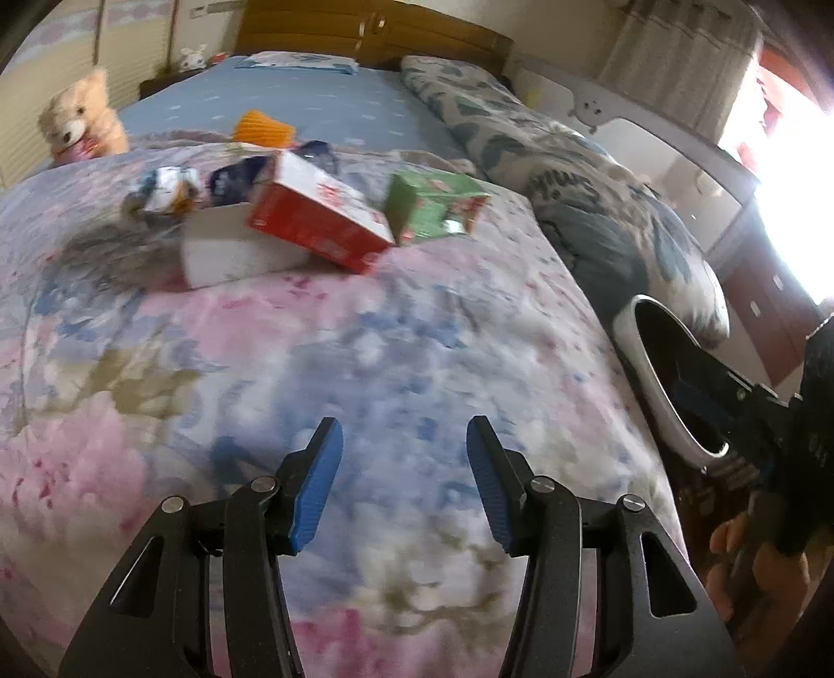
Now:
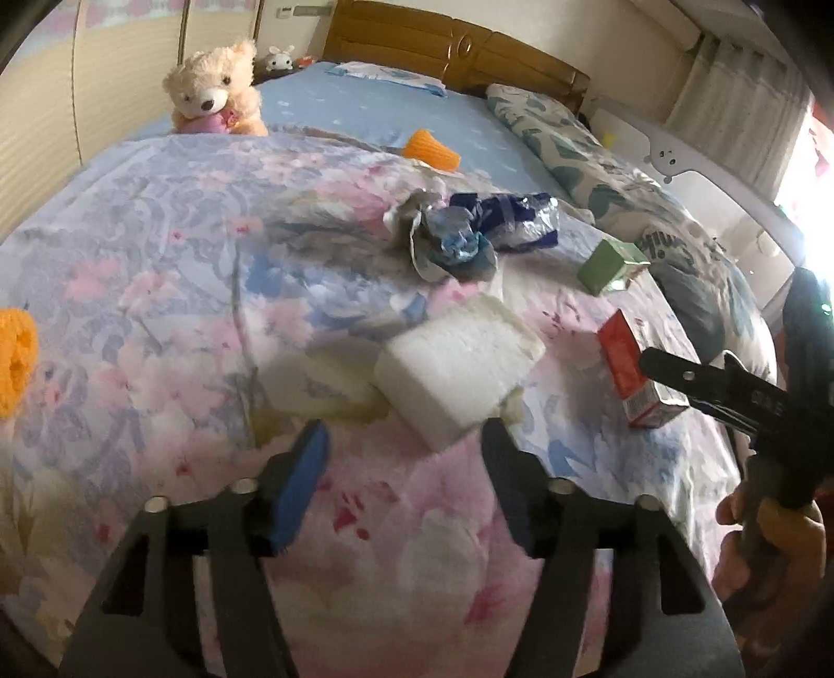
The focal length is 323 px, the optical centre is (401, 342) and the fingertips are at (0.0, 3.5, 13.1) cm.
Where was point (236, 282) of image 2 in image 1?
[30, 308]
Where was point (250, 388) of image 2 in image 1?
[19, 391]
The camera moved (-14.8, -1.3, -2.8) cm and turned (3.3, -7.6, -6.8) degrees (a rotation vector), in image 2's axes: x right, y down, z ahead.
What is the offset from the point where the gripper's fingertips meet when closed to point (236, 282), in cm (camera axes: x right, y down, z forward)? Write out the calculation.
In image 1: (30, 308)
Lens distortion: too large to triangulate
Depth by eye ≈ 17.1 cm
Right of the camera ≈ -9.8 cm
Down from the camera ≈ -3.5 cm
From the fingertips = (right, down, depth) - fingertips = (-9.8, -3.5, 17.1) - (0.0, 3.5, 13.1) = (-9.8, -7.0, 4.0) cm
Is that point where the fingertips would close? no
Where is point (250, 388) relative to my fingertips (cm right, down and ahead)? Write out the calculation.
In image 1: (19, 391)
Lens distortion: too large to triangulate
Depth by eye ≈ 13.5 cm
Right of the camera ≈ -6.9 cm
Down from the camera ≈ 2.1 cm
From the fingertips = (right, down, depth) - fingertips = (-6.9, 2.1, 13.5) - (0.0, 3.5, 13.1) = (-6.9, -1.4, 0.4) cm
Is that point where the fingertips would close? no
